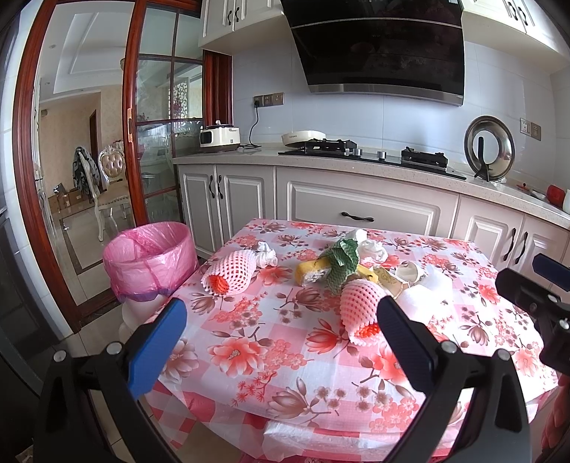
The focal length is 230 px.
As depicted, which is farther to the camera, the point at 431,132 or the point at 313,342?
the point at 431,132

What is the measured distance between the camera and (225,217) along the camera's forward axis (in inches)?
49.31

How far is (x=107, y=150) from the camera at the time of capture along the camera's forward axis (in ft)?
8.645

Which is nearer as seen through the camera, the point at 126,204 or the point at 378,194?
the point at 378,194

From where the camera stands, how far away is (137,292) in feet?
1.343

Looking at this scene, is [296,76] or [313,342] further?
[296,76]

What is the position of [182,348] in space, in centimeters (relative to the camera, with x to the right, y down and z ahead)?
(-16.1, 18.4, 30.0)

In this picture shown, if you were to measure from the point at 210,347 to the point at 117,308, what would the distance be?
1318mm

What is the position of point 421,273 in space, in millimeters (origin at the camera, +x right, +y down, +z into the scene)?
(274, 83, 398)

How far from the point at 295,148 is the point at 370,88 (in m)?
0.564

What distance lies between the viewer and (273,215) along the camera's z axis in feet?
3.497

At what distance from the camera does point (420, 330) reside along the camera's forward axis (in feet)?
0.252

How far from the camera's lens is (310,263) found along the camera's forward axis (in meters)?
0.432

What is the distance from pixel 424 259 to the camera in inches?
20.87

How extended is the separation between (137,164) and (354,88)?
138.5 centimetres

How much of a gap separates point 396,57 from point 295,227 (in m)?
0.994

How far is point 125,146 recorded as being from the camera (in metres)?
1.099
